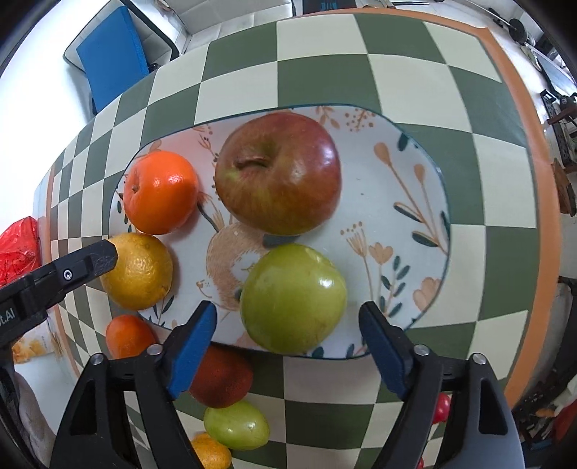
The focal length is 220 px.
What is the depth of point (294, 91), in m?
0.14
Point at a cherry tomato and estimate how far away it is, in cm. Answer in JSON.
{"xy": [443, 403], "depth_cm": 10.9}
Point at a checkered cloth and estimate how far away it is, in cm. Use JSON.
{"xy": [229, 77], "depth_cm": 15.7}
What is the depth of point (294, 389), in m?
0.16
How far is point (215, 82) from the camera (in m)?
0.16
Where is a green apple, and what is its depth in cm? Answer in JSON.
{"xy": [293, 297], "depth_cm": 9.5}
